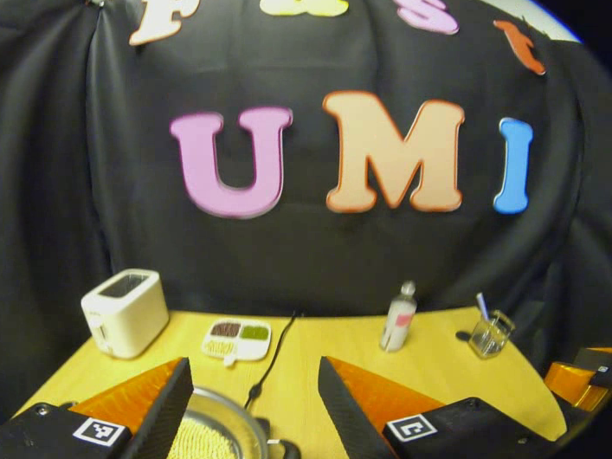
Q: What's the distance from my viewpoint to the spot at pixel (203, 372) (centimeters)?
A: 48.6 centimeters.
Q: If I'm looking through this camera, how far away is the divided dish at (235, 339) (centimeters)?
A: 60.9 centimeters.
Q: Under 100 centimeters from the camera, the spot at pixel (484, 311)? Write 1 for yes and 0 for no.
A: 1
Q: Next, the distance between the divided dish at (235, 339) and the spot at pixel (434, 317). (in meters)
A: 0.570 meters.
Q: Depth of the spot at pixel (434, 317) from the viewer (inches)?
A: 28.7 inches.
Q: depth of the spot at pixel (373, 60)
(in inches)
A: 20.6 inches.
